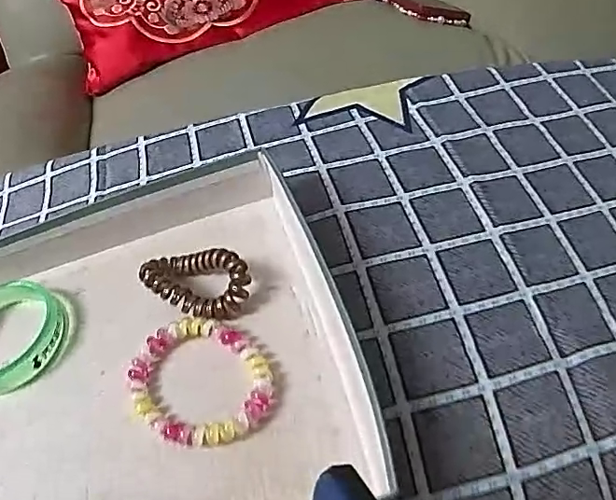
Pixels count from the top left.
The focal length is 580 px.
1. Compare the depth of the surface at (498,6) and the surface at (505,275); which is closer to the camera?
The surface at (505,275)
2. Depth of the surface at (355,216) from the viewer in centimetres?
33 cm
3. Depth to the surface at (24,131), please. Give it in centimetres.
63 cm
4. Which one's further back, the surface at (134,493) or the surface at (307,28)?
The surface at (307,28)
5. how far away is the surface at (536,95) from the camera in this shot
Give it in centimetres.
39 cm
